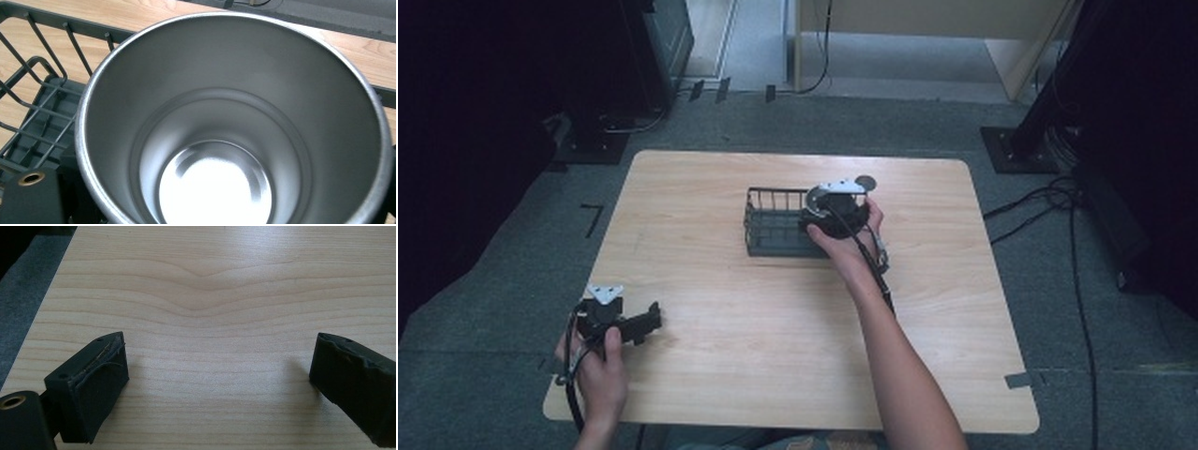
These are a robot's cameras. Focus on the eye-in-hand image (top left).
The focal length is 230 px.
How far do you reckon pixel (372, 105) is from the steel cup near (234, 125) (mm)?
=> 55mm.
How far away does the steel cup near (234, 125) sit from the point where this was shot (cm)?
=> 10cm.
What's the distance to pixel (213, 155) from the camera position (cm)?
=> 11cm.
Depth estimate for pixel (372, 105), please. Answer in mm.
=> 55mm.
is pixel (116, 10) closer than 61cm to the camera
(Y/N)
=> Y.
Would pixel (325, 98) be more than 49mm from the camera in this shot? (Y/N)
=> Y.
